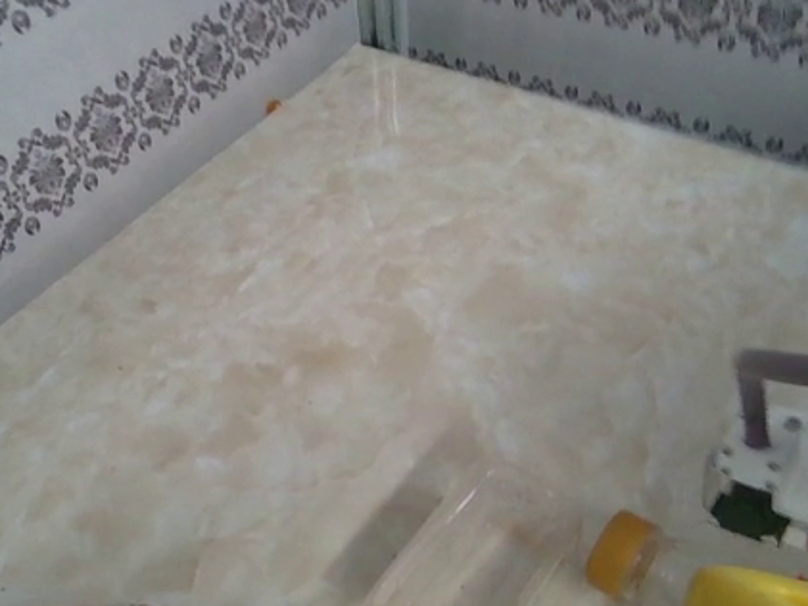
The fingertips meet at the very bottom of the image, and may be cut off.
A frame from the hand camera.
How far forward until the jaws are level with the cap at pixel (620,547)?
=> 0.190 meters in the pointing direction.
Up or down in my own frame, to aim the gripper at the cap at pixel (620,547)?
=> The gripper should go down.
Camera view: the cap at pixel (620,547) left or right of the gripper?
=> Right, no doubt.
